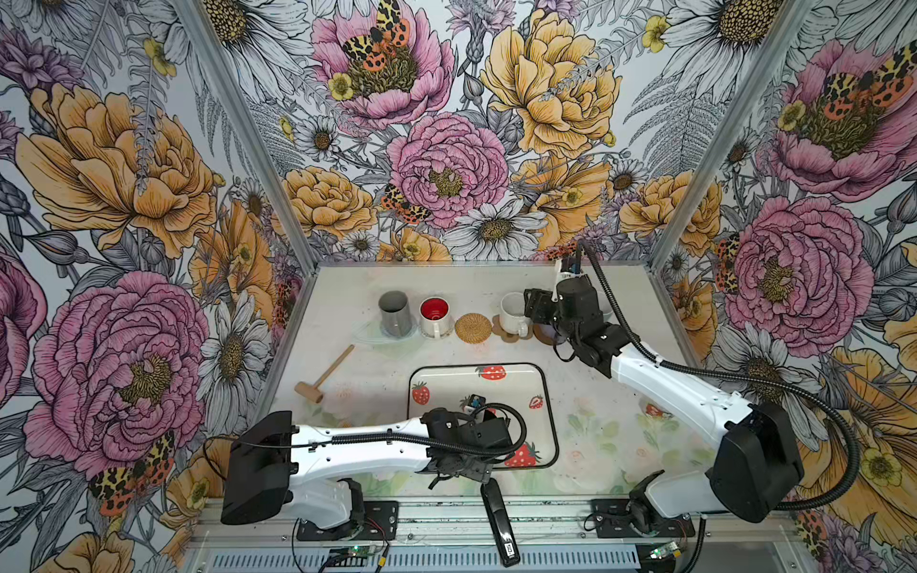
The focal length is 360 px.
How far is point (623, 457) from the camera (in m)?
0.84
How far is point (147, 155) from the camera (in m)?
0.64
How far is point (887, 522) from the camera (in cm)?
58.6
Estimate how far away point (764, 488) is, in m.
0.42
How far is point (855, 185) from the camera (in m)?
0.64
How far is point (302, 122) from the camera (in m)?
0.92
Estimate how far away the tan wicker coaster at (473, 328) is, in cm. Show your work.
Real size ≈ 10.8 cm
Endpoints: (461, 316), (485, 341)
Apparent size = √((485 − 461)² + (341 − 316)²) = 35 px
Depth = focal length × real size / apparent size = 360 × 10.8 / 35 = 111.1 cm
